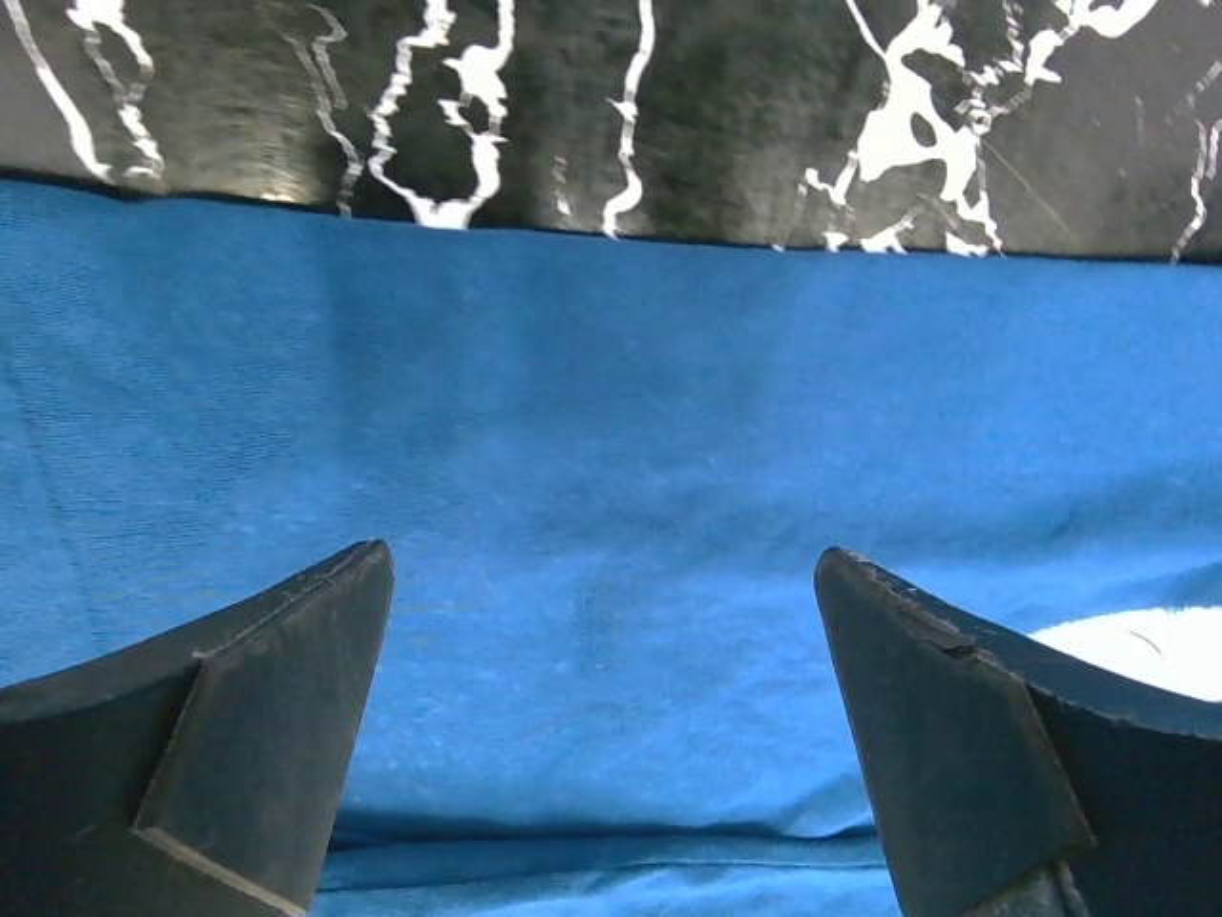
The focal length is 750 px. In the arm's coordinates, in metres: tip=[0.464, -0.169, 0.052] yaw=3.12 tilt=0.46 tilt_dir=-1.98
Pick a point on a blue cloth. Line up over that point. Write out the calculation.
Blue cloth: pixel (604, 444)
Going straight down, the gripper lands at: (577, 481)
Offset right in the picture ≈ 0.007 m
Offset up in the picture ≈ 0.009 m
Picture right, in the arm's axes = (cos(yaw), sin(yaw)) = (cos(3.12), sin(3.12)) = (-1.000, 0.022)
Picture up, in the arm's axes = (-sin(yaw), cos(yaw)) = (-0.022, -1.000)
Move = offset right × picture right + offset up × picture up = 0.007 × (-1.000, 0.022) + 0.009 × (-0.022, -1.000) = (-0.007, -0.009) m
Goal = tip + move = (0.464, -0.169) + (-0.007, -0.009) = (0.457, -0.178) m
Distance to move = √((-0.007)² + (-0.009)²) = 0.011 m
Lined up before moving (within 0.02 m)? 0.011 < 0.02, so yes
